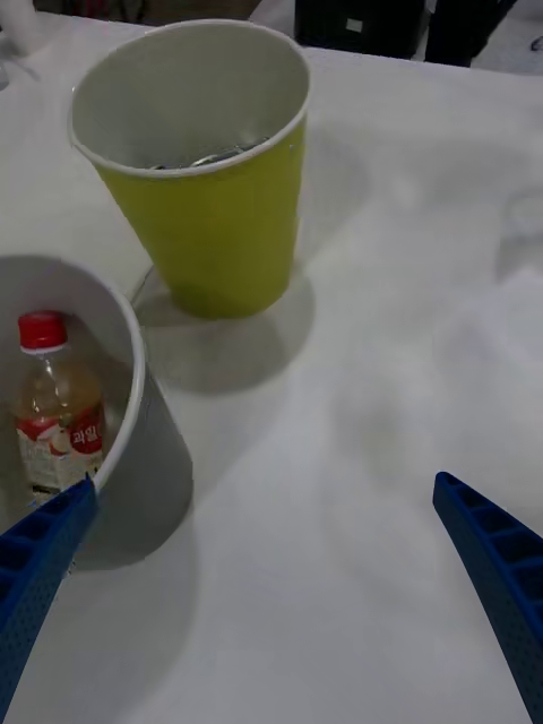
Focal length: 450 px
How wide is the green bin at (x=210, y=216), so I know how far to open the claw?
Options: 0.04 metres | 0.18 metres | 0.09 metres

0.18 metres

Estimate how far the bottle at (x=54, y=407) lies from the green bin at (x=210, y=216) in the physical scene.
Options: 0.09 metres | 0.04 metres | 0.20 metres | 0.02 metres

0.20 metres

